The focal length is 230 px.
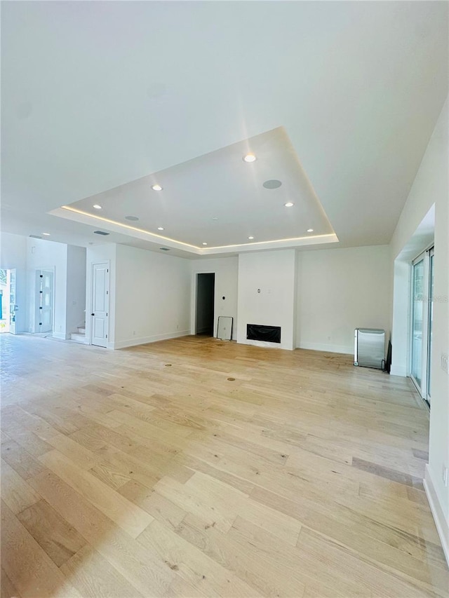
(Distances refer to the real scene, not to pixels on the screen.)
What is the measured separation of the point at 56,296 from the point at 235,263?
20.5 ft

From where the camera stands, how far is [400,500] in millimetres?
1703

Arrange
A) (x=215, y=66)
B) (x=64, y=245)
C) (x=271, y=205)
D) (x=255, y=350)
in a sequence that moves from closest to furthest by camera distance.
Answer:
(x=215, y=66) < (x=271, y=205) < (x=255, y=350) < (x=64, y=245)

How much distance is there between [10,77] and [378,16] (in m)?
2.15

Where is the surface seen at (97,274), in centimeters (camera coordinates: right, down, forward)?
(-359, -70, 657)

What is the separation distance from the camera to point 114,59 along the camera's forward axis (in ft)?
4.39

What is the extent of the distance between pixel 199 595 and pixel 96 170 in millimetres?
3459

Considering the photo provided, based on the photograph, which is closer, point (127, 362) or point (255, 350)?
point (127, 362)

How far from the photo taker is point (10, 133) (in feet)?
6.64

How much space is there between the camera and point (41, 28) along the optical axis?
3.97ft

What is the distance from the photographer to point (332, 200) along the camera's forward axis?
3.17m

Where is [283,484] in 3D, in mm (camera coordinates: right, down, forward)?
(458, 1455, 1814)

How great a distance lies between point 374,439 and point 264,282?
4881mm

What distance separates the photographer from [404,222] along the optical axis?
11.1 feet

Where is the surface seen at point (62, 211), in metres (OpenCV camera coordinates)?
(-2.90, -1.57, 4.14)

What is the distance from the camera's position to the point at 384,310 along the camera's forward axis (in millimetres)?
5777

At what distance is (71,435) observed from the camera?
2402mm

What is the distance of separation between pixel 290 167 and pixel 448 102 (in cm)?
136

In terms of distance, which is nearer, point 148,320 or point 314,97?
point 314,97

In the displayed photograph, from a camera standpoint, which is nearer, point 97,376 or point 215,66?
point 215,66

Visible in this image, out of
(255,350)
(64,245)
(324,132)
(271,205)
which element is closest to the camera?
(324,132)

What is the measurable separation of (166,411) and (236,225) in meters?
3.70

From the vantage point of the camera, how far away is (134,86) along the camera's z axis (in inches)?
59.6
